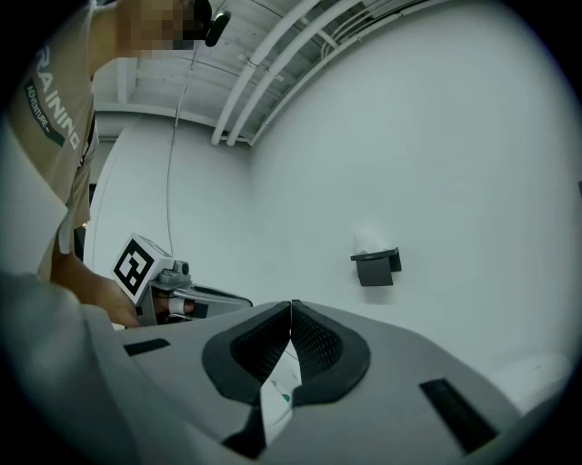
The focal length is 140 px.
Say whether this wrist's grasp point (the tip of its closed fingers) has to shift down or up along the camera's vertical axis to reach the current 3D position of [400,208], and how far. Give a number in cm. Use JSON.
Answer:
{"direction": "up", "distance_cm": 14.4}

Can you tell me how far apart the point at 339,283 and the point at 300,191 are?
0.607 metres

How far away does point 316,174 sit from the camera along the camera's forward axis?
78.2cm

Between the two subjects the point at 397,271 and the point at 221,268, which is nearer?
the point at 397,271

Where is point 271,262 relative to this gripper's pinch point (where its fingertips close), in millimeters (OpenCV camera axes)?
(-160, 203, 983)

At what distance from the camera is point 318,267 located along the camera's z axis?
29.61 inches

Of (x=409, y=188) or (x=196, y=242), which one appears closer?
(x=409, y=188)

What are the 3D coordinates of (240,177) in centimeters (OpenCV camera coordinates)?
(-56.4, -59.1, 139.7)

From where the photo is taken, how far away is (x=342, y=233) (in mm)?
653

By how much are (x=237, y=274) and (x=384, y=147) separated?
1.330 metres

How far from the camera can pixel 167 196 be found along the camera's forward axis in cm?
90.6

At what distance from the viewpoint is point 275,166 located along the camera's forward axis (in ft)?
3.657

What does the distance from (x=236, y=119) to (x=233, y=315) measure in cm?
177.0

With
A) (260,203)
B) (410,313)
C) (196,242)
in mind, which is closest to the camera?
(410,313)

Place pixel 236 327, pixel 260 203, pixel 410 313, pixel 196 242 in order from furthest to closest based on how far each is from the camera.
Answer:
pixel 260 203 > pixel 196 242 > pixel 410 313 > pixel 236 327

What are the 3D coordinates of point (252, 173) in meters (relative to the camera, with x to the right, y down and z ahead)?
(-0.445, -0.647, 1.444)

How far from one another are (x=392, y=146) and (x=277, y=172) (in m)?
0.839

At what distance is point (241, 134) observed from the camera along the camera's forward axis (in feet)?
4.216

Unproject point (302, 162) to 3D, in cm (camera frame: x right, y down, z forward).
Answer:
(7.0, -47.3, 87.6)

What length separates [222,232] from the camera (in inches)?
45.05

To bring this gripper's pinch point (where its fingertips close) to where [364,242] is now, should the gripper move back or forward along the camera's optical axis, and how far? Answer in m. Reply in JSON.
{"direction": "forward", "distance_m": 0.385}

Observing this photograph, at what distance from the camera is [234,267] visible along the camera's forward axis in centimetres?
112.8

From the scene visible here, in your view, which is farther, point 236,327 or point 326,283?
point 326,283

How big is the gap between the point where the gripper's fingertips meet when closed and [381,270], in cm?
46.5

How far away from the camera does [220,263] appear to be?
1067mm

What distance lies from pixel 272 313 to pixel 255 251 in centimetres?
126.0

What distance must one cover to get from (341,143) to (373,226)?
0.479 metres
